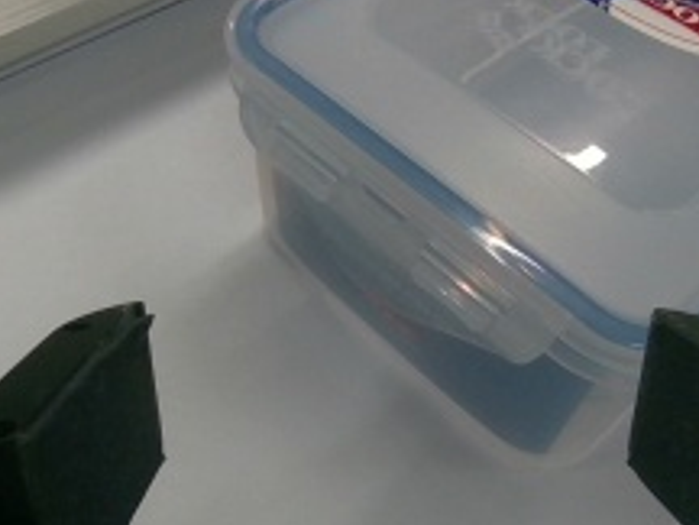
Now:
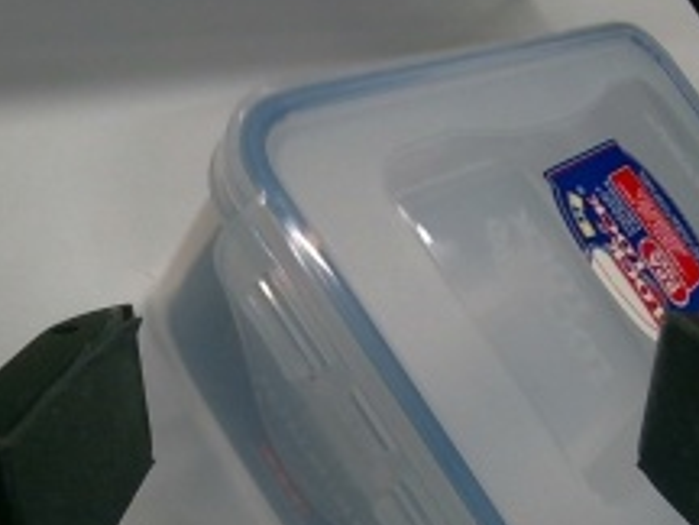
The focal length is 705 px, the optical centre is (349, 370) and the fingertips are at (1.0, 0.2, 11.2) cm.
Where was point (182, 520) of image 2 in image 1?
[319, 375]
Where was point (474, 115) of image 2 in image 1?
out of view
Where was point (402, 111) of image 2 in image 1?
out of view
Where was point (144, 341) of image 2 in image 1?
[269, 258]
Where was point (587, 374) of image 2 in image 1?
[613, 106]
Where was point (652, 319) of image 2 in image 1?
[698, 37]
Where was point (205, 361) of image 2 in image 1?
[305, 243]
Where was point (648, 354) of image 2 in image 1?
out of view
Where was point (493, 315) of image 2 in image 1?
[488, 80]
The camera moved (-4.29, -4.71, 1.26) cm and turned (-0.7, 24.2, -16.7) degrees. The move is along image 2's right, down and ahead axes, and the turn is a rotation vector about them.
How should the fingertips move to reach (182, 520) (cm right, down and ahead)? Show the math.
In image 1: (319, 375)
Lens distortion: small
Corrected for the turn = (319, 375) rotated by (0.7, -24.2, 16.7) degrees = (1, 309)
Disparity in y = 309 - 520 = -211 px
Pixels from centre = 309 - 370 = -61 px
Depth = (focal length × move down - pixels from centre × move ahead) / disparity = (705 × (-4.71) - (-61) × 1.26) / (-211) = (-3320.55 - (-76.86)) / (-211) = -3243.69 / (-211) = 15.4 cm
Right of the camera = (x - centre x) × depth / focal length = (182 - 349) × 15.4 / 705 = -3.6 cm
Down from the camera = (y - centre y) × depth / focal length = (520 - 370) × 15.4 / 705 = 3.3 cm
Offset = (right, down, depth) - fingertips = (-3.6, 3.3, 15.4) - (1.0, 0.2, 11.2) = (-4.6, 3.1, 4.2) cm
Between the fingers? no
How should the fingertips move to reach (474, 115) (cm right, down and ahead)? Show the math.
In image 1: out of view, so can't triangulate
Depth ≈ 15.2 cm
Right of the camera = (x - centre x) × depth / focal length = (474 - 349) × 15.2 / 705 = 2.7 cm
Down from the camera = (y - centre y) × depth / focal length = (115 - 370) × 15.2 / 705 = -5.5 cm
Offset = (right, down, depth) - fingertips = (2.7, -5.5, 15.2) - (1.0, 0.2, 11.2) = (1.7, -5.7, 4.0) cm
Between the fingers? no
